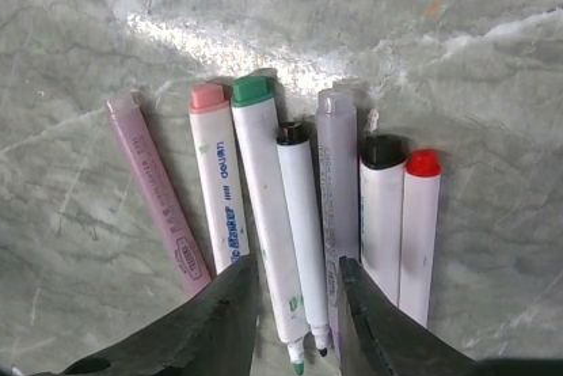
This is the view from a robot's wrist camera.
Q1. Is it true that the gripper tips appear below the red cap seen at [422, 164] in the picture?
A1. yes

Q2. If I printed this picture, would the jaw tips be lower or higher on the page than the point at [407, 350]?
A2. higher

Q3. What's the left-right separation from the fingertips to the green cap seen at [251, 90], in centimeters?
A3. 1.3 cm left

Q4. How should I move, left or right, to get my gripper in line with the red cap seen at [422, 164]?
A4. right

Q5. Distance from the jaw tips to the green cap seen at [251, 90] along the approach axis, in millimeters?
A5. approximately 44 mm

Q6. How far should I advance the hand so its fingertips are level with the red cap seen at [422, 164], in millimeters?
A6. approximately 21 mm

